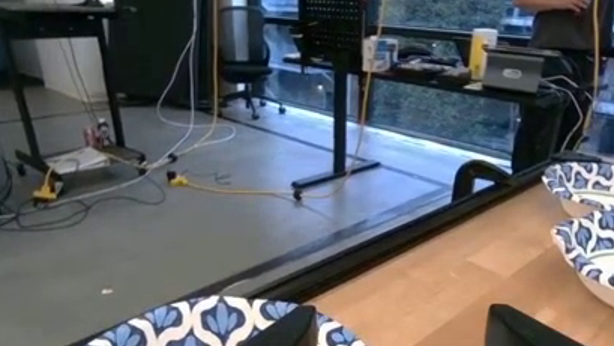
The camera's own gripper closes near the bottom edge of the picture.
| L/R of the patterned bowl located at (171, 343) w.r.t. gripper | Left. |
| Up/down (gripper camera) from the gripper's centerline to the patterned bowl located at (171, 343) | Down. |
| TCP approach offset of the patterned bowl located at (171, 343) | 0.18m. |
